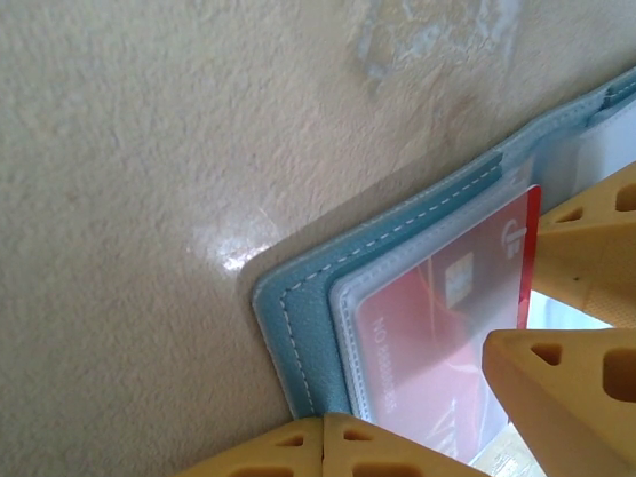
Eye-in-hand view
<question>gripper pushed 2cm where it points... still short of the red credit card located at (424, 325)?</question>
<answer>No</answer>
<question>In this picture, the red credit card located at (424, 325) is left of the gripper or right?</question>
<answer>Right</answer>
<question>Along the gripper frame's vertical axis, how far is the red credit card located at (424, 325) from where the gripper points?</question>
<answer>2.2cm up</answer>
